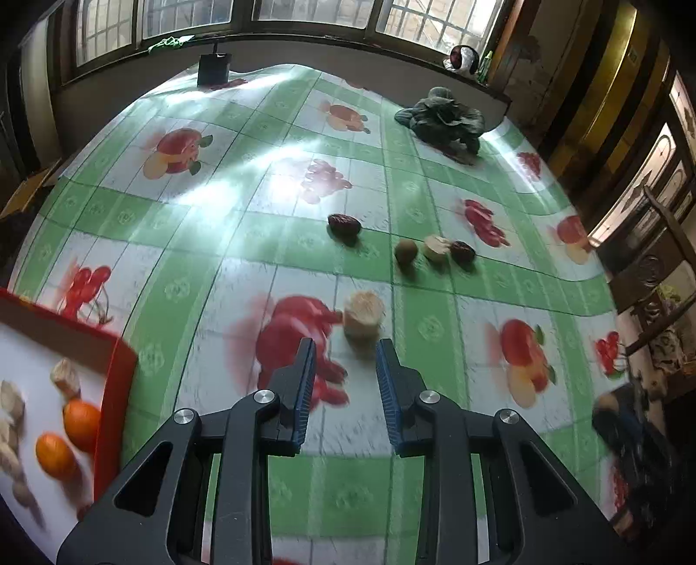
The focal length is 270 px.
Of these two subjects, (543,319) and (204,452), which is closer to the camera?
(204,452)

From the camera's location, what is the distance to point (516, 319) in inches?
9.10

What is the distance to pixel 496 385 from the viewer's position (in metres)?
0.19

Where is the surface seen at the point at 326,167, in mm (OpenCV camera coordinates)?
(-23, -143, 305)

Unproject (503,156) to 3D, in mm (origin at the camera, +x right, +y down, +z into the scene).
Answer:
(347, -279, 463)

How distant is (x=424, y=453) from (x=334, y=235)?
0.666 feet

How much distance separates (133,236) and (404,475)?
0.30 m

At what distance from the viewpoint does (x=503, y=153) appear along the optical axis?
46.5 centimetres

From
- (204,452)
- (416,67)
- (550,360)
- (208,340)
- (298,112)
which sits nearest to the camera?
(204,452)

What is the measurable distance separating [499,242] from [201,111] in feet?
1.45

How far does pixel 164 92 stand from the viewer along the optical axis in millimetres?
281

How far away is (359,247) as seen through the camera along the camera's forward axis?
0.786 feet

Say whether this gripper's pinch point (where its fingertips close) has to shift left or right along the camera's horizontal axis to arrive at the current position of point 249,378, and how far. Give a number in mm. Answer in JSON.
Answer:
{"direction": "left", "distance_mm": 61}

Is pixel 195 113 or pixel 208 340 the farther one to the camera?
pixel 195 113

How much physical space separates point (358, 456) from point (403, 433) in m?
0.10

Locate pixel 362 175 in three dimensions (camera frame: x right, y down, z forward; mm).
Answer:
(22, -134, 310)

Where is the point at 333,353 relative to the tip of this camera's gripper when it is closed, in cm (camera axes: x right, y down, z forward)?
(-0.7, 1.2, 4.9)

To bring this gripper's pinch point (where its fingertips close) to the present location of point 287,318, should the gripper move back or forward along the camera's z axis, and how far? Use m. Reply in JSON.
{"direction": "forward", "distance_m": 0.057}

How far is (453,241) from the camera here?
25.6cm

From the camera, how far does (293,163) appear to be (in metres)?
0.30

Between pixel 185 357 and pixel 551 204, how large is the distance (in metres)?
0.56

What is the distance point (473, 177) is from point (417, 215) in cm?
20.2

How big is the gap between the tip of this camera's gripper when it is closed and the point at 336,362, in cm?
4.9

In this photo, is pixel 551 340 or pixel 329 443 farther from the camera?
pixel 551 340

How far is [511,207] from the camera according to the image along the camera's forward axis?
1.206 feet

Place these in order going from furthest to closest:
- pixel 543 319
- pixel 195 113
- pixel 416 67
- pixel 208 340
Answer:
pixel 416 67 > pixel 195 113 > pixel 543 319 > pixel 208 340

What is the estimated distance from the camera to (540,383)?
7.61 inches
